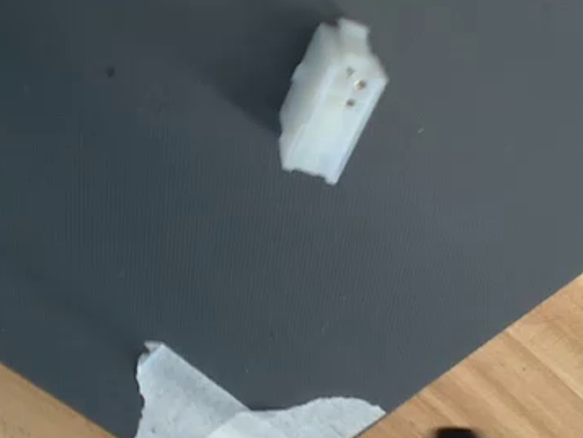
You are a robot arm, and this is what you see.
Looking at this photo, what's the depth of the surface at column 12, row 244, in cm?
22.9 centimeters
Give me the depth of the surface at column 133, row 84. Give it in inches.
8.3 inches
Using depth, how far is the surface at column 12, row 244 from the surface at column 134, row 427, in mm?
65 millimeters
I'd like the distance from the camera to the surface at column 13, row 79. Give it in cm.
20.8 centimeters
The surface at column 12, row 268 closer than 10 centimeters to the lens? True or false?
false
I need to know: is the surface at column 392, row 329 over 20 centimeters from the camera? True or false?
true
